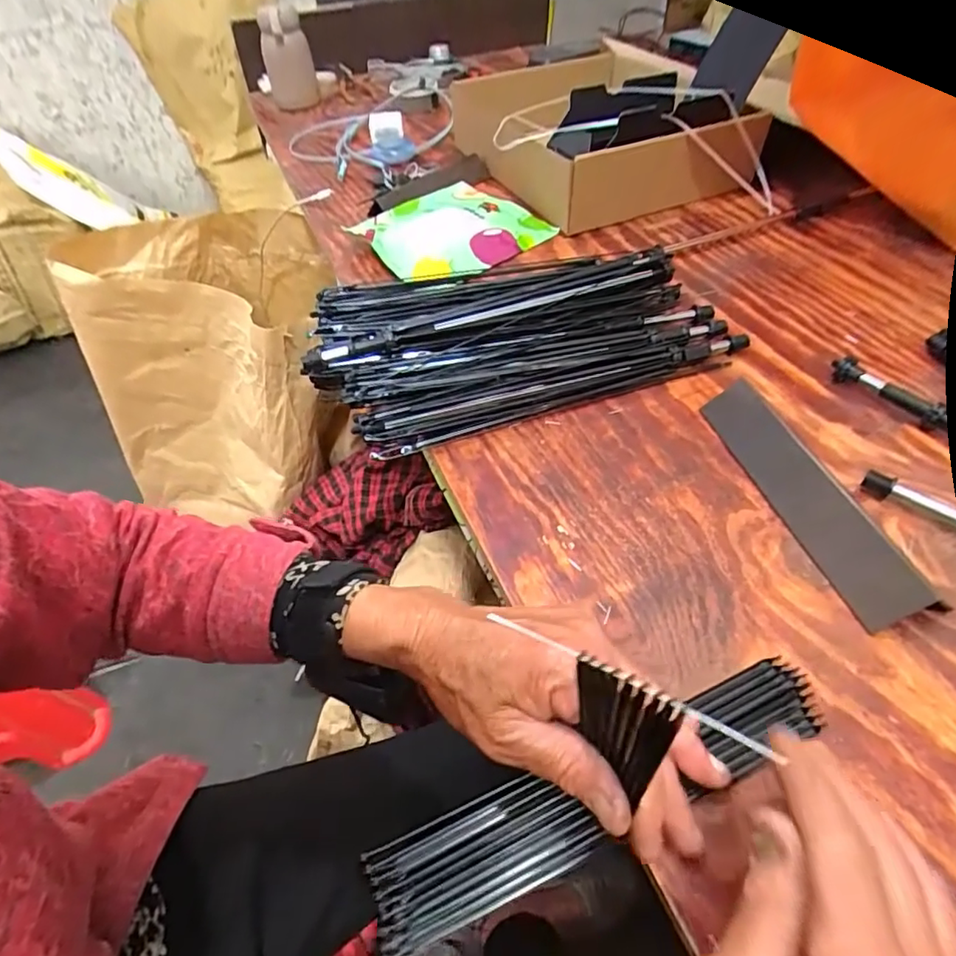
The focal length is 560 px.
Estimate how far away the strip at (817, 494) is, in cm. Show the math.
Edges: (717, 395), (906, 617)
Real size ~ 18.9 cm
Apparent size = sqrt((906 - 717)**2 + (617 - 395)**2) = 292 px
Distance from the camera = focal length * real size / apparent size = 560 * 18.9 / 292 = 36.2 cm
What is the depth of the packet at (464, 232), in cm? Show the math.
Edges: (345, 229), (557, 233)
Real size ~ 24.3 cm
Apparent size = sqrt((557 - 345)**2 + (233 - 229)**2) = 212 px
Distance from the camera = focal length * real size / apparent size = 560 * 24.3 / 212 = 64.2 cm
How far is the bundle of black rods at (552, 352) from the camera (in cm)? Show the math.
Edges: (315, 387), (744, 334)
Real size ~ 36.2 cm
Apparent size = sqrt((744 - 315)**2 + (387 - 334)**2) = 432 px
Distance from the camera = focal length * real size / apparent size = 560 * 36.2 / 432 = 46.9 cm
